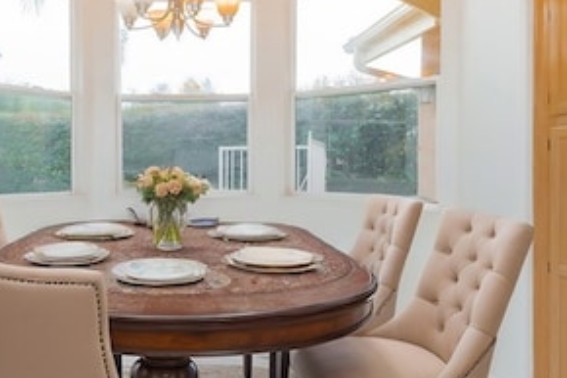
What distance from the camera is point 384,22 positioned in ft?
12.1

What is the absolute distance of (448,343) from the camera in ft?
6.78

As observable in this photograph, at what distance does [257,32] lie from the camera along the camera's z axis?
389cm

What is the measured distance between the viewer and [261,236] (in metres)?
2.41

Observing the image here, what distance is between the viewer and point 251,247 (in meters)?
2.16

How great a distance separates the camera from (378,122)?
3.74 m

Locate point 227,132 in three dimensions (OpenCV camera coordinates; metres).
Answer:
(-0.40, -0.39, 3.94)

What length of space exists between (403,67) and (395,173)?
63cm

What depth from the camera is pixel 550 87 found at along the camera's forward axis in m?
2.82

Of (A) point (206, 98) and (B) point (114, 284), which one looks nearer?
(B) point (114, 284)

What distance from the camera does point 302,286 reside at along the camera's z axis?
164cm

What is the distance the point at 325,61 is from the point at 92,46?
1.55 m

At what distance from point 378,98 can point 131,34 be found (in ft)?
5.48

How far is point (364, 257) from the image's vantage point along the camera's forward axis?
9.08ft

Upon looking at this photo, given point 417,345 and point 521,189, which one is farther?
point 521,189

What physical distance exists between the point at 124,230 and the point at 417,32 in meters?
2.16

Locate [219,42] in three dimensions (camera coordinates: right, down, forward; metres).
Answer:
(-0.45, -1.00, 3.91)

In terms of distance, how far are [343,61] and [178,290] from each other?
261cm

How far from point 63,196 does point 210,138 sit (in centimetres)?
106

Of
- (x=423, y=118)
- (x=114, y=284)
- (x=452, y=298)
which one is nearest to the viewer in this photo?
(x=114, y=284)

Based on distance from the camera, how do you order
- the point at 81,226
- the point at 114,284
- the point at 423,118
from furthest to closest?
the point at 423,118, the point at 81,226, the point at 114,284

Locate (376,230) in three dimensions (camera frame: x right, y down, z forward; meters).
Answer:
(0.40, 0.18, 2.75)

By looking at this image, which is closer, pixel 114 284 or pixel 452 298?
pixel 114 284
